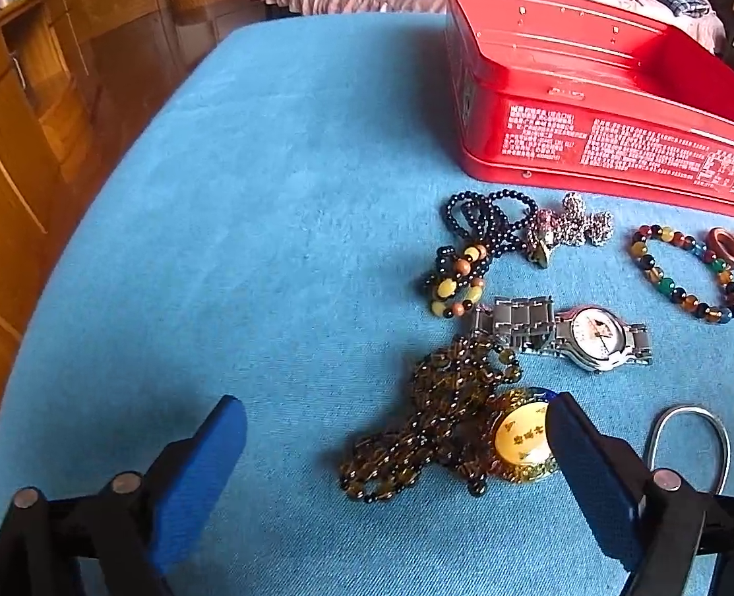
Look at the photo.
Q1. distance camera the yellow pendant located at (525, 443)
A1. About 12.1 cm

Q2. So how far away from us is the steel watch located at (568, 337) in this picture?
A2. About 14.2 cm

Q3. How far off is point (485, 354) from whoever took this picture?
A3. About 14.1 cm

Q4. Can you see whether point (508, 539) or point (559, 82) is farther from the camera?
A4. Point (559, 82)

Q5. Point (353, 219) vs point (168, 146), which is nearer the lens?
A5. Point (353, 219)

Q6. When you look at this picture and think about how far things are from the camera, which would you say is nearer, point (523, 391) or point (567, 213)?
A6. Point (523, 391)

Q7. how far is it the yellow pendant located at (525, 443) to the steel watch located at (568, 337)
A7. About 4.7 cm

